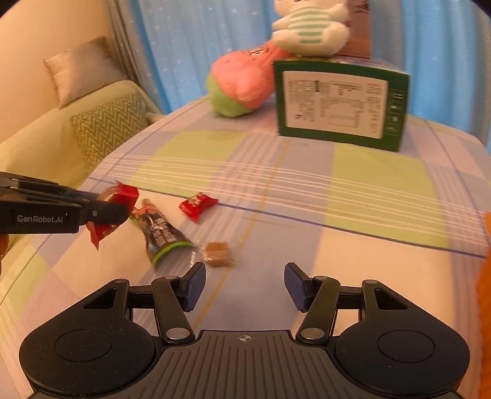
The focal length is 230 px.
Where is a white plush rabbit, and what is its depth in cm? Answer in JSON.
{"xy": [311, 28], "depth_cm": 24.7}
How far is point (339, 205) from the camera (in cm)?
23.6
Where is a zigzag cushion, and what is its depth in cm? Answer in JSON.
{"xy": [101, 129], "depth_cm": 92.0}
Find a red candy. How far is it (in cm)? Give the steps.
Position in the image: (196, 204)
Opposite edges: (186, 214), (207, 195)
Span in the image = sqrt((207 - 186)^2 + (214 - 195)^2) = 28 px
Real span: about 3.2 cm
Depth = focal length * real span / span in the image = 230 * 3.2 / 28 = 26.3 cm
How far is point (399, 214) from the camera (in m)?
0.214
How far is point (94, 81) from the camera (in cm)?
95.5
